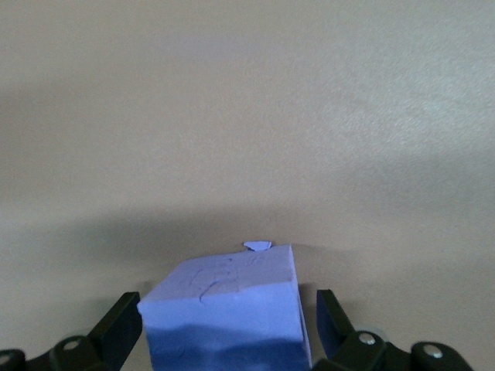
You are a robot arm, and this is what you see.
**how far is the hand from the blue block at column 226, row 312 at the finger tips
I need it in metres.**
0.060 metres

